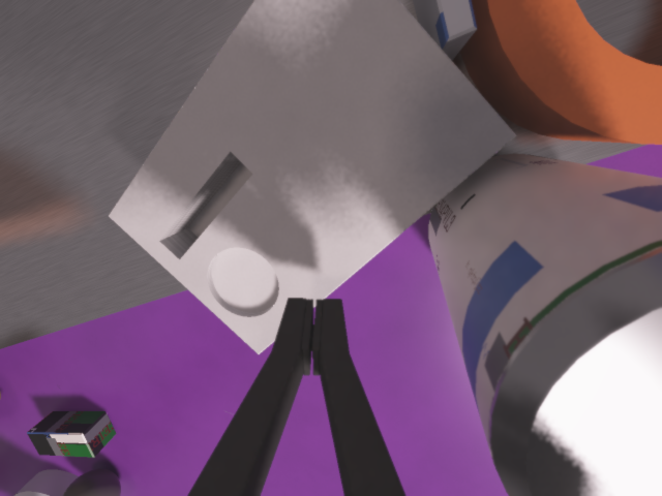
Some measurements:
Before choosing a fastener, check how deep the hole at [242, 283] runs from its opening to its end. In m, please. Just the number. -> 0.004
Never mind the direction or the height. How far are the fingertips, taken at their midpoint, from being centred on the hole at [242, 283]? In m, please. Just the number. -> 0.036
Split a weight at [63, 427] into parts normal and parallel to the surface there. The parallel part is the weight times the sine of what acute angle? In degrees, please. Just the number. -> 89
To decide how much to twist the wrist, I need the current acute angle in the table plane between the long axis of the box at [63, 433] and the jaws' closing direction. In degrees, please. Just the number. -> 11
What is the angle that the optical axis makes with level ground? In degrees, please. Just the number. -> 68
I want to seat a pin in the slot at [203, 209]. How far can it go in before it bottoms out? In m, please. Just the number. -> 0.021
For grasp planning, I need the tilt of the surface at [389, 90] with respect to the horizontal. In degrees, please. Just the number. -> 0
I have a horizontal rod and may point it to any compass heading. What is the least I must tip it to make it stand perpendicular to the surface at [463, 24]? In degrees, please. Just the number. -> 89
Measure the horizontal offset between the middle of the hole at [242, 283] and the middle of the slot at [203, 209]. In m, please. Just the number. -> 0.034
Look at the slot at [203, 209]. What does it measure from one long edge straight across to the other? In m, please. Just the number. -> 0.011
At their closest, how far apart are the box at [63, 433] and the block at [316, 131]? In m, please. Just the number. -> 0.181
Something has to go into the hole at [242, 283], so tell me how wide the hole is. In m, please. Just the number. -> 0.032
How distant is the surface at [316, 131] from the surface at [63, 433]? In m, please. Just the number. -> 0.284
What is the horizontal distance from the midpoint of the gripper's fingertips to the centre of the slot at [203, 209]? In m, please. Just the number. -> 0.058
